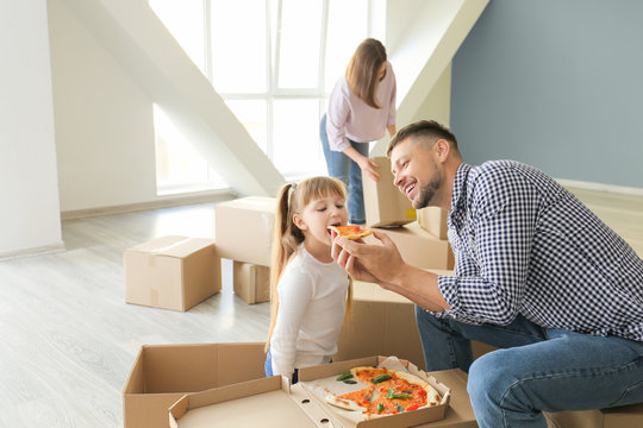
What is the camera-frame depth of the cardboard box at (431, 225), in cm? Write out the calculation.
Opposite edges: (437, 207), (437, 238)
Real size across the view ≈ 14.8 cm
Size in pixels = 238 − 207 = 31 px
Focal length ≈ 620 px
Depth = focal length × real size / size in pixels = 620 × 14.8 / 31 = 296.0 cm
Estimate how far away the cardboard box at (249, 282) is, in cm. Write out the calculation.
Opposite edges: (250, 263), (250, 304)
Real size across the view ≈ 20.8 cm
Size in pixels = 304 − 263 = 41 px
Depth = focal length × real size / size in pixels = 620 × 20.8 / 41 = 314.5 cm
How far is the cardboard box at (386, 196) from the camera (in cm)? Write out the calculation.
Opposite edges: (384, 156), (384, 228)
Real size across the view ≈ 36.8 cm
Size in pixels = 228 − 156 = 72 px
Depth = focal length × real size / size in pixels = 620 × 36.8 / 72 = 316.9 cm
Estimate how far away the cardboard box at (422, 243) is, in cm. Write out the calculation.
Opposite edges: (385, 229), (452, 269)
Real size across the view ≈ 36.5 cm
Size in pixels = √((452 − 385)² + (269 − 229)²) = 78 px
Depth = focal length × real size / size in pixels = 620 × 36.5 / 78 = 290.1 cm
